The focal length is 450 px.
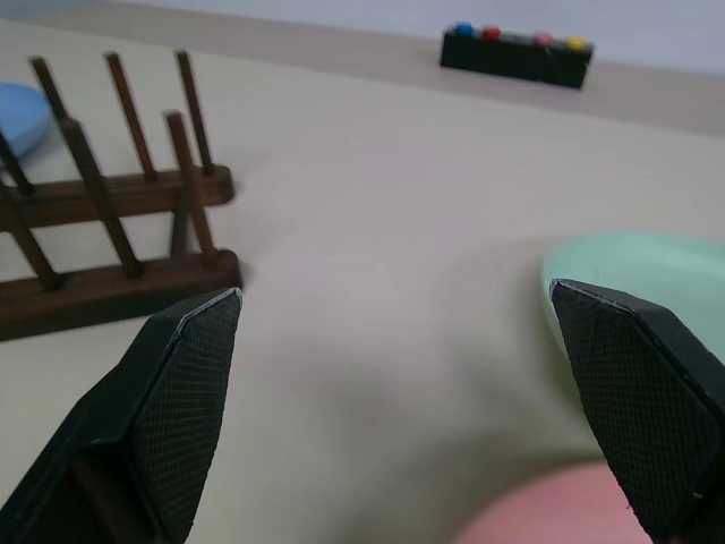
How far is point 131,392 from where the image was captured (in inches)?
2.38

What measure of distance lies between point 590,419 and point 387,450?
4.02 inches

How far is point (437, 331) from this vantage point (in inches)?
8.61

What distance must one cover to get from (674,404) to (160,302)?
0.216 meters

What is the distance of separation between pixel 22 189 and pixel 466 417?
0.291 m

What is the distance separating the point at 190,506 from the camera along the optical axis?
72mm

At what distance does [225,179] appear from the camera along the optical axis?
0.298 m

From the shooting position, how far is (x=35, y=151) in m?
0.347

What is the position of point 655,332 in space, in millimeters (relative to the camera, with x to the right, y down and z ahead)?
(46, 9, 69)

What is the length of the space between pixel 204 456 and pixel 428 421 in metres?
0.123

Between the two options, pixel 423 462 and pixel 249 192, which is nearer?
pixel 423 462

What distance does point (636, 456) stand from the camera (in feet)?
0.237

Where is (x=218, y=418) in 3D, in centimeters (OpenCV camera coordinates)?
(-2.7, 2.8, 8.6)

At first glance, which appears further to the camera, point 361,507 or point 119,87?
point 119,87

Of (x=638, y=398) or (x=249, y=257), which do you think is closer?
(x=638, y=398)

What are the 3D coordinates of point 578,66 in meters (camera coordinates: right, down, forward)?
(0.258, -0.240, 0.517)

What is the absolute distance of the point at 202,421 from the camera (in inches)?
3.04

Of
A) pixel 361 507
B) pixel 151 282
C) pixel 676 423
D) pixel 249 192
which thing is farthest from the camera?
pixel 249 192

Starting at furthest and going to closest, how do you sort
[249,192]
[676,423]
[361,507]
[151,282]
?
[249,192]
[151,282]
[361,507]
[676,423]

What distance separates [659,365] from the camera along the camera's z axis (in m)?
0.066

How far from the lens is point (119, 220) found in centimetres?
20.4

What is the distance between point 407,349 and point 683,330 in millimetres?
146

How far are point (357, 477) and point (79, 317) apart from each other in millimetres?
157
